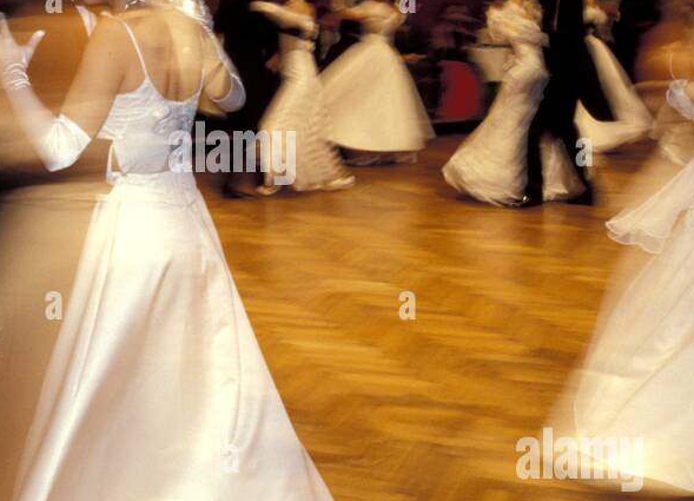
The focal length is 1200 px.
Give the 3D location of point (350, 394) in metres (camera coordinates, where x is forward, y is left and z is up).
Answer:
(3.46, -0.01, -0.41)

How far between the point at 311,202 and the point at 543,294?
2.07 meters

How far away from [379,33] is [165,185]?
5074mm

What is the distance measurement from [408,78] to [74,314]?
5355 millimetres

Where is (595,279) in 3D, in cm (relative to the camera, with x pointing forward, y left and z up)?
(466, -94, -11)

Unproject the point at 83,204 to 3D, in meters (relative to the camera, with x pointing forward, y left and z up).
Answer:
(2.22, 0.50, 0.09)

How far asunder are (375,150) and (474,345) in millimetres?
3465

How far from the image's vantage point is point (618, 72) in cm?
742

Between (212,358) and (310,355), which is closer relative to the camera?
(212,358)

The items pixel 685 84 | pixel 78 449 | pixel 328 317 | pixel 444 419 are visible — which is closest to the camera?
pixel 78 449

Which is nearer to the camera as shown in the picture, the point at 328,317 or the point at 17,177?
the point at 17,177

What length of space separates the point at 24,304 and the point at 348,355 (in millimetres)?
1730

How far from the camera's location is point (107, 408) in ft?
7.01

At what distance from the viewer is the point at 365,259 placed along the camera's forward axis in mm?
5023

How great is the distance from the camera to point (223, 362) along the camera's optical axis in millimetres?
2233

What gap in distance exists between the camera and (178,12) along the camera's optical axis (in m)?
2.14

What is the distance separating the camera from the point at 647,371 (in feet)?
9.21

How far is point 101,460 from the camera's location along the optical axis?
214 cm

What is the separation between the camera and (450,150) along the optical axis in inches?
311

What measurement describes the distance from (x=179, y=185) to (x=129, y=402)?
413mm

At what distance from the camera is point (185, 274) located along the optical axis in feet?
7.22

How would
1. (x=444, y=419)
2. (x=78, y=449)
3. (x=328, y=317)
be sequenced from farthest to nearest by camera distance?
(x=328, y=317) → (x=444, y=419) → (x=78, y=449)

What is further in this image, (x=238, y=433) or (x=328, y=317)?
(x=328, y=317)
